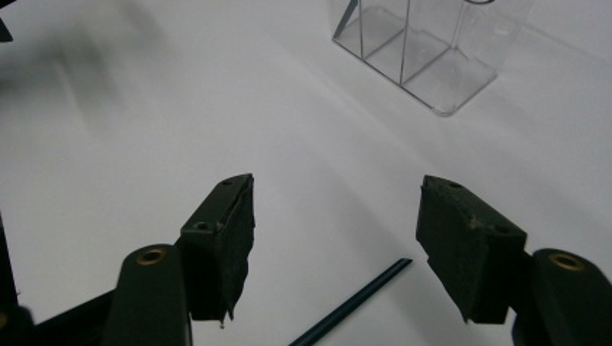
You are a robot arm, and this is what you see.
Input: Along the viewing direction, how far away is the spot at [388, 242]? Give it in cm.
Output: 18.7 centimeters
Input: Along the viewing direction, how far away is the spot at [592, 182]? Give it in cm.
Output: 17.9 centimeters
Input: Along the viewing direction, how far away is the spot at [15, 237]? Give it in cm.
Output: 24.6 centimeters
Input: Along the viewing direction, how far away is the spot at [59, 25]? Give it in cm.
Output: 37.6 centimeters
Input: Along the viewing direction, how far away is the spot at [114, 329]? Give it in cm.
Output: 4.9 centimeters
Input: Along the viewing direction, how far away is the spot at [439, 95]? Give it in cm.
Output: 21.1 centimeters
